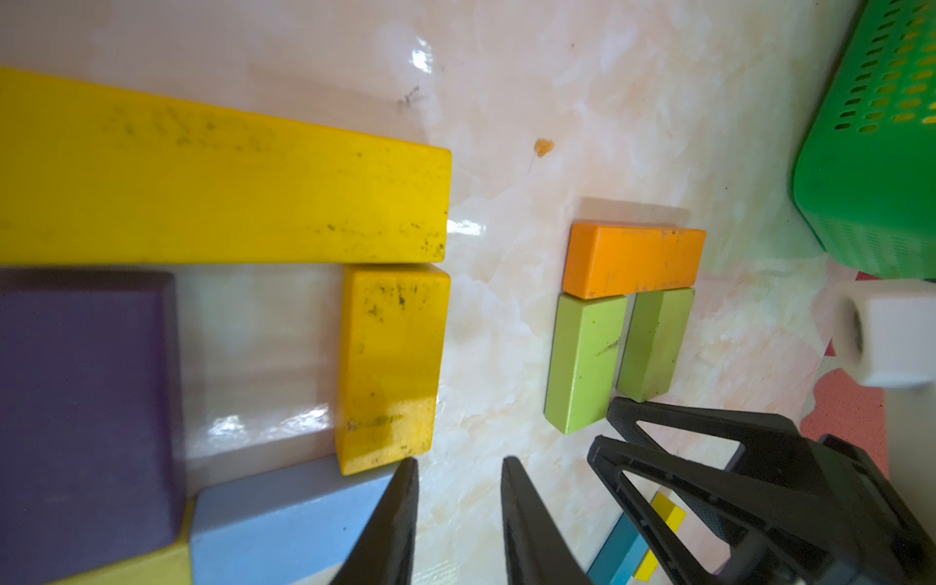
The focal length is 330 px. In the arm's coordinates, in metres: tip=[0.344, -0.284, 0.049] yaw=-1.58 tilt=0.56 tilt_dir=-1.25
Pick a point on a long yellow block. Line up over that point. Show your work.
Long yellow block: at (138, 177)
Where the gripper would land: (434, 431)
Error right in the image ≈ -0.058 m
Error up in the image ≈ 0.076 m
Image right, in the arm's axes = (cos(yaw), sin(yaw)) = (cos(-1.58), sin(-1.58)) = (-0.009, -1.000)
Image up, in the arm's axes = (-sin(yaw), cos(yaw)) = (1.000, -0.009)
Move = error right · image right + error up · image up = -0.058 · (-0.009, -1.000) + 0.076 · (1.000, -0.009) = (0.077, 0.057) m
Target = tip + move = (0.344, -0.284) + (0.077, 0.057) = (0.421, -0.227) m
Distance to move = √(0.077² + 0.057²) = 0.096 m
Lined up before moving (within 0.02 m)? 0.096 ≥ 0.02, so no
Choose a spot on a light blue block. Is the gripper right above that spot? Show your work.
Light blue block: at (278, 525)
Where the gripper would land: (434, 431)
Error right in the image ≈ -0.049 m
Error up in the image ≈ -0.010 m
Image right, in the arm's axes = (cos(yaw), sin(yaw)) = (cos(-1.58), sin(-1.58)) = (-0.009, -1.000)
Image up, in the arm's axes = (-sin(yaw), cos(yaw)) = (1.000, -0.009)
Move = error right · image right + error up · image up = -0.049 · (-0.009, -1.000) + (-0.010) · (1.000, -0.009) = (-0.010, 0.049) m
Target = tip + move = (0.344, -0.284) + (-0.010, 0.049) = (0.334, -0.235) m
Distance to move = √((-0.010)² + 0.049²) = 0.050 m
Lined up (within 0.02 m)? 0.050 ≥ 0.02, so no
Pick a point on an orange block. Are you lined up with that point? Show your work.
Orange block: at (622, 259)
Where the gripper would land: (434, 431)
Error right in the image ≈ 0.090 m
Error up in the image ≈ 0.046 m
Image right, in the arm's axes = (cos(yaw), sin(yaw)) = (cos(-1.58), sin(-1.58)) = (-0.009, -1.000)
Image up, in the arm's axes = (-sin(yaw), cos(yaw)) = (1.000, -0.009)
Move = error right · image right + error up · image up = 0.090 · (-0.009, -1.000) + 0.046 · (1.000, -0.009) = (0.045, -0.090) m
Target = tip + move = (0.344, -0.284) + (0.045, -0.090) = (0.389, -0.374) m
Distance to move = √(0.045² + (-0.090)²) = 0.101 m
Lined up (within 0.02 m)? 0.101 ≥ 0.02, so no
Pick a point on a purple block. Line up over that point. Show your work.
Purple block: at (92, 470)
Where the gripper would land: (434, 431)
Error right in the image ≈ -0.077 m
Error up in the image ≈ 0.022 m (measured parallel to the ground, though from here the point appears below the landing spot)
Image right, in the arm's axes = (cos(yaw), sin(yaw)) = (cos(-1.58), sin(-1.58)) = (-0.009, -1.000)
Image up, in the arm's axes = (-sin(yaw), cos(yaw)) = (1.000, -0.009)
Move = error right · image right + error up · image up = -0.077 · (-0.009, -1.000) + 0.022 · (1.000, -0.009) = (0.023, 0.077) m
Target = tip + move = (0.344, -0.284) + (0.023, 0.077) = (0.367, -0.207) m
Distance to move = √(0.023² + 0.077²) = 0.080 m
Lined up before moving (within 0.02 m)? 0.080 ≥ 0.02, so no
